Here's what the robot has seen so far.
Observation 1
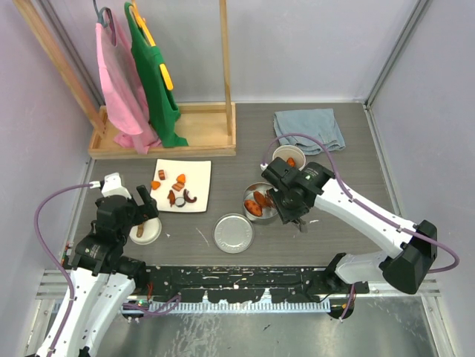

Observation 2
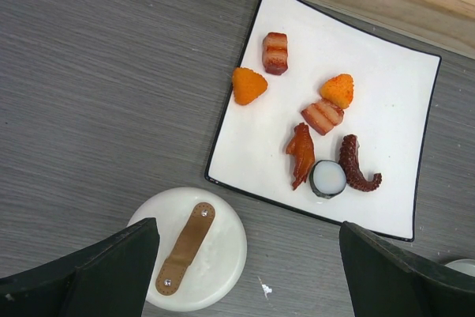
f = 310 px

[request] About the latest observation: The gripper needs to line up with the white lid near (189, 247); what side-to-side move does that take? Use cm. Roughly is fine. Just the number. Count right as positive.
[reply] -5
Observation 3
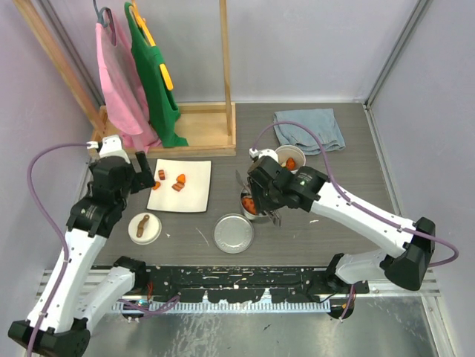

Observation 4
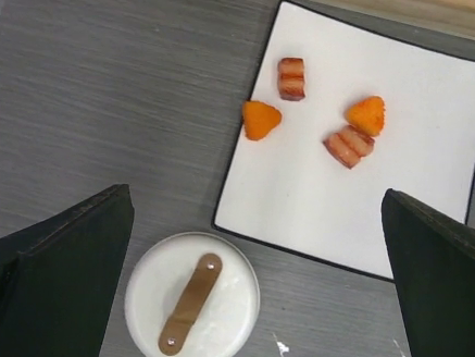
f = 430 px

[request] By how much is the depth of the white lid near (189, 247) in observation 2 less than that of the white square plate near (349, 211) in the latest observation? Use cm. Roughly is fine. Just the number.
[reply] 13
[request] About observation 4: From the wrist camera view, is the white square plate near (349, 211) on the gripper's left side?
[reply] no
